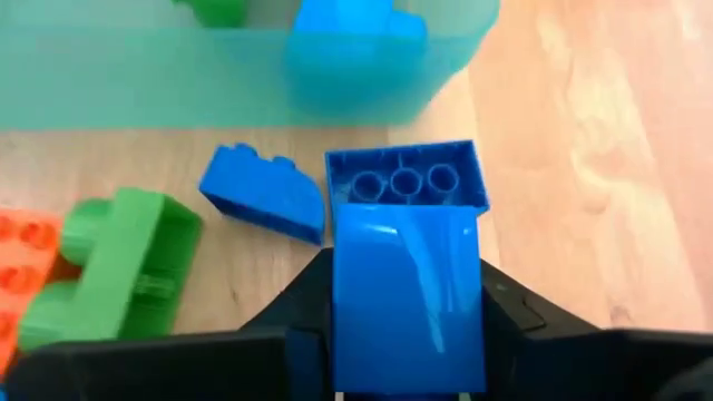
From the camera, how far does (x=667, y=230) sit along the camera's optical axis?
0.573ft

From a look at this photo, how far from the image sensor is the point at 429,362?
7.3cm

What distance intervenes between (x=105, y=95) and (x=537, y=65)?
21.1cm

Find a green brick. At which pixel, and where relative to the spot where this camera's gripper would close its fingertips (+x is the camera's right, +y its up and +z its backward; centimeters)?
(113, 280), offset (-9.1, -0.6, -0.8)

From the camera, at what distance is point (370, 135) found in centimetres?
17.7

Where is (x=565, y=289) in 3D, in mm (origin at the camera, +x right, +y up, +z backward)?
(93, -38, -161)

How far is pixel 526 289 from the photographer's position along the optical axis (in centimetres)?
7.8

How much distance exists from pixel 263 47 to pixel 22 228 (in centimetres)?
10.9

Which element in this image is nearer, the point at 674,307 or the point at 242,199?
the point at 242,199

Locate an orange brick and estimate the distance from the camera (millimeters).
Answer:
[20, 265], 125 millimeters

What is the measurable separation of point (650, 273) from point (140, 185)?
236 millimetres

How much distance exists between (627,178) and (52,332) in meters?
0.251

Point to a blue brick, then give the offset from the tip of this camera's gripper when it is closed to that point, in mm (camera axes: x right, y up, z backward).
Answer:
(407, 283), offset (0, 2, 32)

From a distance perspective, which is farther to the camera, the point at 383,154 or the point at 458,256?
the point at 383,154

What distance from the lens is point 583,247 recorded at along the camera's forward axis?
168 mm

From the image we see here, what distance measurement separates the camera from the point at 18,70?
120 mm

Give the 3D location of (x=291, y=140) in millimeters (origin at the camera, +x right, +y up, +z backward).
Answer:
(-32, 30, -173)

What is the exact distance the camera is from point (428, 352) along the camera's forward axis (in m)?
0.073

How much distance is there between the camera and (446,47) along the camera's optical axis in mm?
123

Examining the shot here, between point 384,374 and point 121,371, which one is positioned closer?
point 121,371
